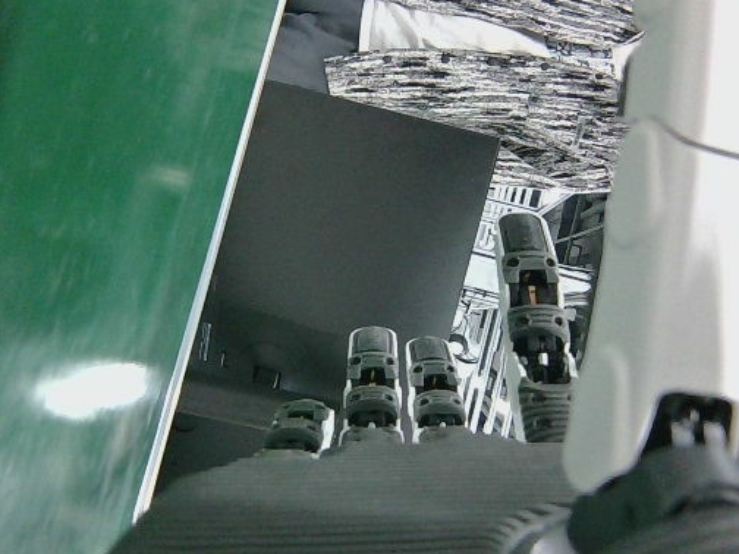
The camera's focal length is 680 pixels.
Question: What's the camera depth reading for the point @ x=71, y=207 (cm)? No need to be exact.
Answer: About 15 centimetres from the camera.

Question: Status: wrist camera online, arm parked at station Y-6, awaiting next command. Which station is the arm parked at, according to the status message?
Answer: Station Y-6

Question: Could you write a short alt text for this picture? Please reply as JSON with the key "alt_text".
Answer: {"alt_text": "View from a robot's wrist showing grey mechanical fingers beside a shiny green surface with a pale edge"}

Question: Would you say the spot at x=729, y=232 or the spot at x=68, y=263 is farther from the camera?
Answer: That would be the spot at x=68, y=263.

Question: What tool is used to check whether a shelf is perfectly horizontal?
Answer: A spirit level

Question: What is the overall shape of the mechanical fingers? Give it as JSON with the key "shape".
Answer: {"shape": "elongated with rounded tips"}

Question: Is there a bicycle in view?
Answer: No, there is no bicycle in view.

